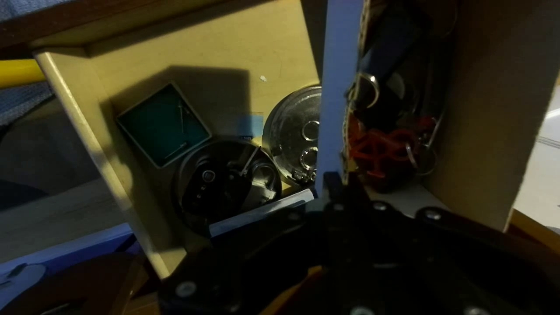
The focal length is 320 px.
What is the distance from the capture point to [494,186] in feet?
0.58

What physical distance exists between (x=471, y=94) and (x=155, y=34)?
0.942ft

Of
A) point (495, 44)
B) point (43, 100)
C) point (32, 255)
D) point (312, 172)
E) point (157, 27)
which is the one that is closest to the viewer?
point (495, 44)

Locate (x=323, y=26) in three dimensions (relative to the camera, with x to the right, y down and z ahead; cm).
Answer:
(4.4, -14.2, 34.2)

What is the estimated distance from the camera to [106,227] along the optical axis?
1.46 metres

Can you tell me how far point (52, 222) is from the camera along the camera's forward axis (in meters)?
1.44

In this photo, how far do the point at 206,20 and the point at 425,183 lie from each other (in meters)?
0.26

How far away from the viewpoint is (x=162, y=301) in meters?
0.08

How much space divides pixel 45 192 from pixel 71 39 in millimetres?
1447

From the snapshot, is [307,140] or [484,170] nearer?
[484,170]

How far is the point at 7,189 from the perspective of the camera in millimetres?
1372

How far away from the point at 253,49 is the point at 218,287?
297 millimetres

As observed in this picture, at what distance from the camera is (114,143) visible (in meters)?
0.32

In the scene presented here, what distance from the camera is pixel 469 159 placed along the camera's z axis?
0.633 feet

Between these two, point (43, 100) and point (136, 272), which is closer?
point (136, 272)

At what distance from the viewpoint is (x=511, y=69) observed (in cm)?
16.5

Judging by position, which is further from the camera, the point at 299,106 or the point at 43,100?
the point at 43,100

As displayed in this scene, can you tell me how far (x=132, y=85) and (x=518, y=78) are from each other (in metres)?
0.33

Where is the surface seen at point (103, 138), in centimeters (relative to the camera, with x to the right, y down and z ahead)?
(-16.5, -2.0, 29.7)

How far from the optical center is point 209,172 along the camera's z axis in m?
0.36

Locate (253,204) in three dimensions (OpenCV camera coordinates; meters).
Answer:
(-0.034, 0.053, 0.384)

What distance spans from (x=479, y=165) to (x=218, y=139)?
26.2 cm

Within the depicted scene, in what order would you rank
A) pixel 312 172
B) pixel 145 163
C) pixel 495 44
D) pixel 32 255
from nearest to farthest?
1. pixel 495 44
2. pixel 145 163
3. pixel 312 172
4. pixel 32 255
